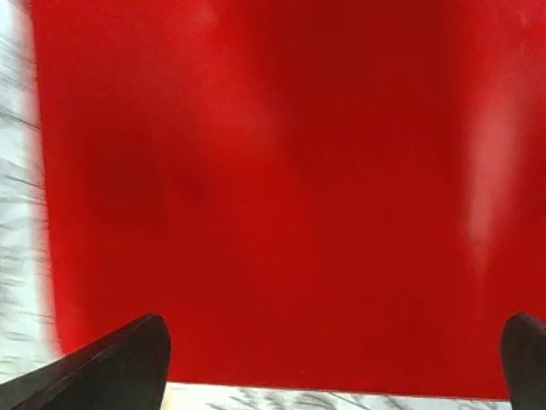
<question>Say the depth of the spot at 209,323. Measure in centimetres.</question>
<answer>about 17.3 centimetres</answer>
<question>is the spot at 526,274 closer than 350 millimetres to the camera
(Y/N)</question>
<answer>Y</answer>
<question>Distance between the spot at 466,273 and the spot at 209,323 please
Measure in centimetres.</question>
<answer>about 7.5 centimetres</answer>
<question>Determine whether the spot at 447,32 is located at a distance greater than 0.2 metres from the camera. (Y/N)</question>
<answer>N</answer>
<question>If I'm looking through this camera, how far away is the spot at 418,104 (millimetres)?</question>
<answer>about 154 millimetres</answer>
